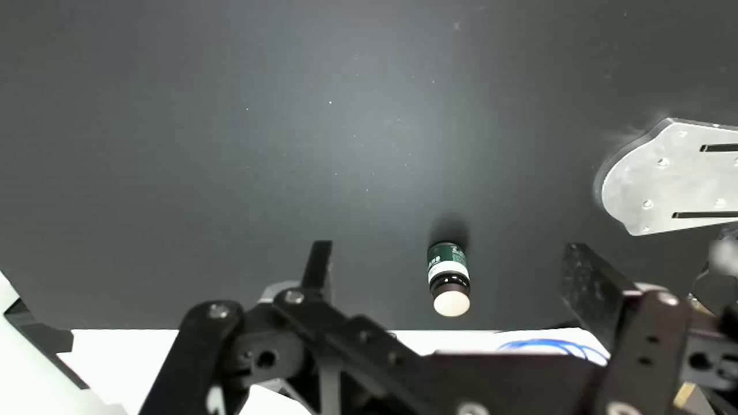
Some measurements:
distance camera point (290, 100)
[cm] Round it. Tell me briefly.

It's about 60 centimetres away.

Find the distance between point (138, 373) and the camera. [cm] Round it. Tell me briefly.

100 centimetres, roughly.

Give me the depth of point (571, 302). [cm] Round it. Tell me briefly.

It's 15 centimetres away.

Find the depth of point (691, 114). [cm] Round it. Tell me briefly.

Approximately 58 centimetres.

Taking point (243, 21) as the reference, how far behind it is point (164, 322) in depth (cm)? Round it. Tell me briefly.

35 centimetres, approximately.

